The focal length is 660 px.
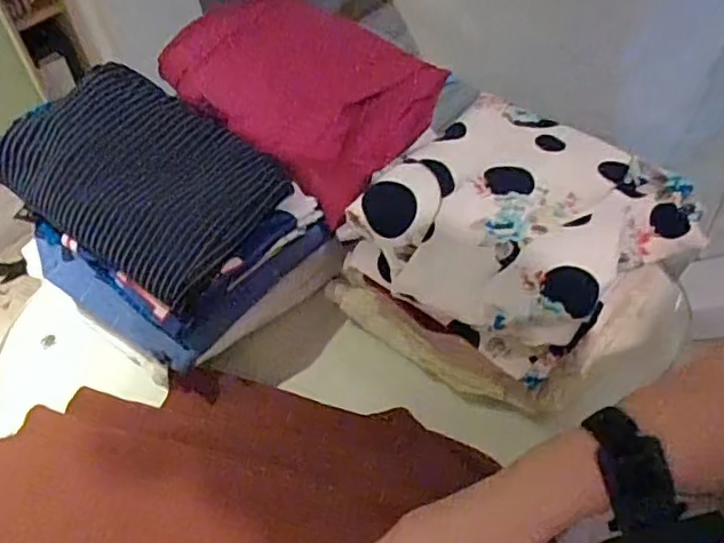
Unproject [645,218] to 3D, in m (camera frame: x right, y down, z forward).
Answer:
(0.237, -0.044, 0.557)

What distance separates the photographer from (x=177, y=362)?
565 millimetres

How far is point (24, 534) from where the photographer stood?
47.2 centimetres

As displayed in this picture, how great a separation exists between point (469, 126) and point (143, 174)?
11.55 inches

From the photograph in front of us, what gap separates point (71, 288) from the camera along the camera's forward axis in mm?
608

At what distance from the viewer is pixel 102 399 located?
579 mm

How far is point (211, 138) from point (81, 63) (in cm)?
102.3

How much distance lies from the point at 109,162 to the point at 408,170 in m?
0.254

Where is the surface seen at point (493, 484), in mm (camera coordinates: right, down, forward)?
(82, 133, 419)

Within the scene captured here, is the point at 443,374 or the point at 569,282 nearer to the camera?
the point at 569,282

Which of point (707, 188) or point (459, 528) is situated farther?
point (707, 188)

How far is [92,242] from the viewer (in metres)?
0.547

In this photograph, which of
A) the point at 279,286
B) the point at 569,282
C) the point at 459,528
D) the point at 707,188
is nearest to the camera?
the point at 459,528

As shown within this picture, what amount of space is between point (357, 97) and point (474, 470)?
33.4 cm

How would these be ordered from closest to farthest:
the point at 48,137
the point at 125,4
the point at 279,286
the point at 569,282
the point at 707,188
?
the point at 569,282 → the point at 48,137 → the point at 279,286 → the point at 707,188 → the point at 125,4

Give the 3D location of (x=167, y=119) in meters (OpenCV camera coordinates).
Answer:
(-0.167, -0.130, 0.564)

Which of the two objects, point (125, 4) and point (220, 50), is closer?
point (220, 50)

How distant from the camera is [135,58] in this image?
145.4 cm

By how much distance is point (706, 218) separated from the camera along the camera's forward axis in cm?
104.9

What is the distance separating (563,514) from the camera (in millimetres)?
385

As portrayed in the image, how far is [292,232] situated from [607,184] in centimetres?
28.1

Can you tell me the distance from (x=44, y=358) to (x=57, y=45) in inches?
37.60

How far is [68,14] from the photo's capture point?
4.368ft
